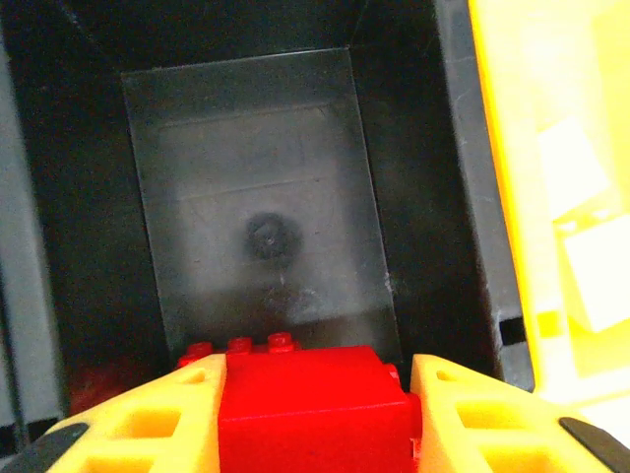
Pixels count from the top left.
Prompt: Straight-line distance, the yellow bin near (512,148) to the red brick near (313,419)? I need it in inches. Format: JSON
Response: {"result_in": 3.1}

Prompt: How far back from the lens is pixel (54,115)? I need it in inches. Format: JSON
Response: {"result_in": 4.0}

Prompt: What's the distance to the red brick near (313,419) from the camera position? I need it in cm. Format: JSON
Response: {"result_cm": 6.9}

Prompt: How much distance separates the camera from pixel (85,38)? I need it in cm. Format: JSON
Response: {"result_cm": 12.8}

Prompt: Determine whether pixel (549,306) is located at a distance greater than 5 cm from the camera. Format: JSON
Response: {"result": true}

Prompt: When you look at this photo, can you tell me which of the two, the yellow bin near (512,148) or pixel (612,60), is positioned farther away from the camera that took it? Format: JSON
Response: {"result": "pixel (612,60)"}

